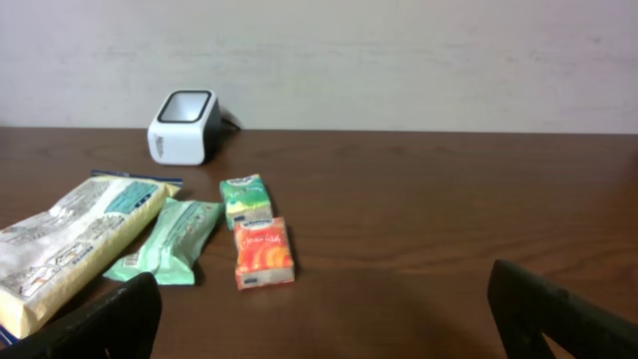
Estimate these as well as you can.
Once the image is turned upside down by a half-turn rotation, is the pale green pouch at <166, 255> on the left or right of the packet at <264, 268>?
right
Which direction, right or left, would you tug the pale green pouch to get it farther from the middle of the image?
left
